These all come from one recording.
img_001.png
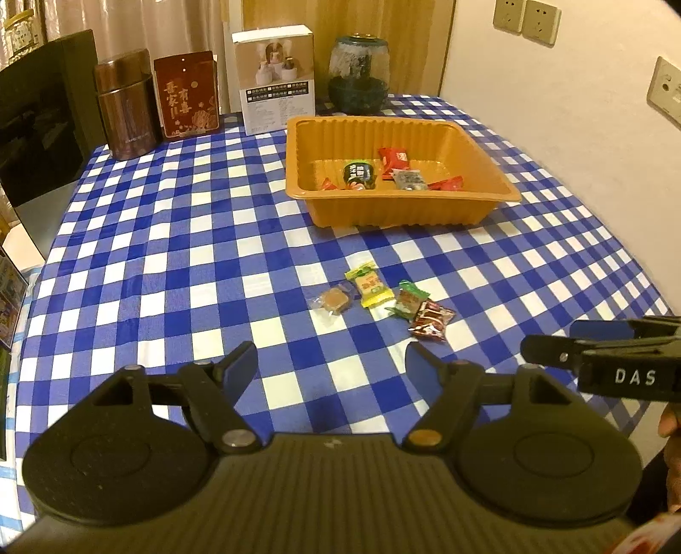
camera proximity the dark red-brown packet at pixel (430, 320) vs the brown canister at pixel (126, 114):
The dark red-brown packet.
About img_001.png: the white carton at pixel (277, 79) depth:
46cm.
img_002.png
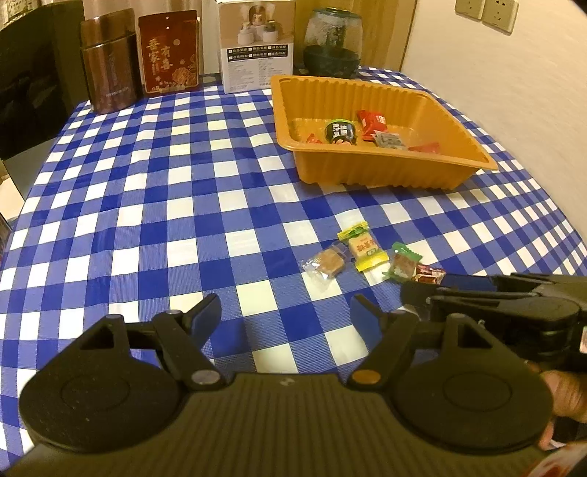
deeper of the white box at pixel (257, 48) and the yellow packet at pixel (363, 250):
The white box.
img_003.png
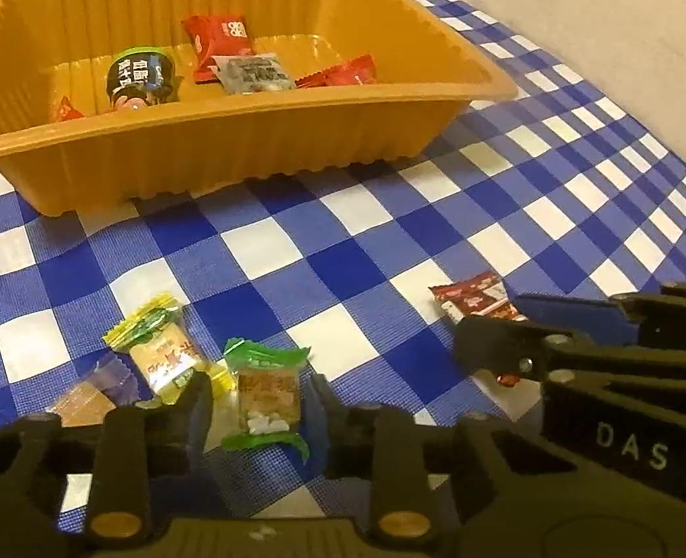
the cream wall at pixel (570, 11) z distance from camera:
41cm.
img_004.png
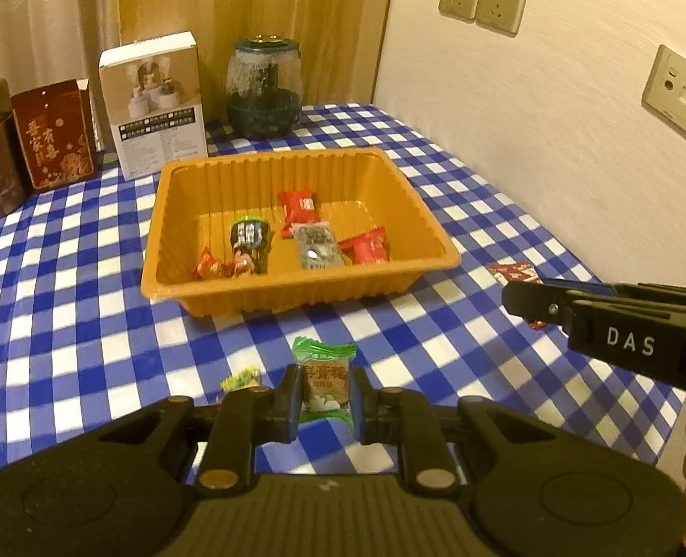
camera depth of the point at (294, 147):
56cm.
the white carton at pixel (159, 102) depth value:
41cm.
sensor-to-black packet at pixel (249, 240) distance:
37cm.
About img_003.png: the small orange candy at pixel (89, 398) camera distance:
15cm.
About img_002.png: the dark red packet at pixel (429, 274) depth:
22cm.
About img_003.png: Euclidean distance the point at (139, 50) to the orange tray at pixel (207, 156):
12cm.
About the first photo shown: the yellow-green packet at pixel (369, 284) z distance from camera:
30cm.
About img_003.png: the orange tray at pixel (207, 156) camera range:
21cm.
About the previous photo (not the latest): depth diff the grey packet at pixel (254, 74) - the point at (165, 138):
8cm.
